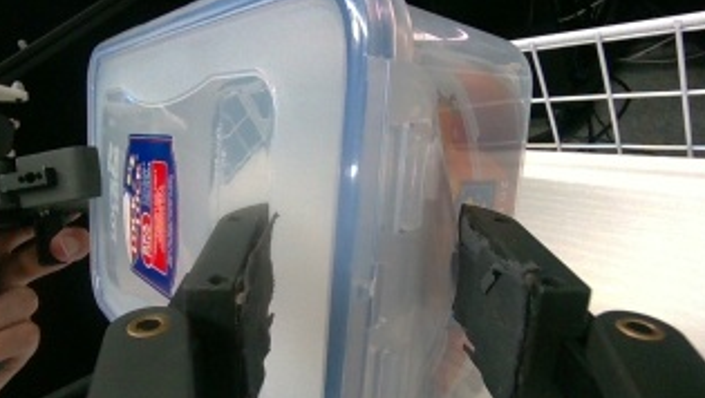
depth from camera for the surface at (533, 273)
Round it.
around 8 cm
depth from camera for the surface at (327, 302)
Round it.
around 9 cm
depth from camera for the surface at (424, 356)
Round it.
around 11 cm
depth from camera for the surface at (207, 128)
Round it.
around 16 cm
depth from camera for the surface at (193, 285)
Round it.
around 7 cm
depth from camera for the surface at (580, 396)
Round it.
around 7 cm
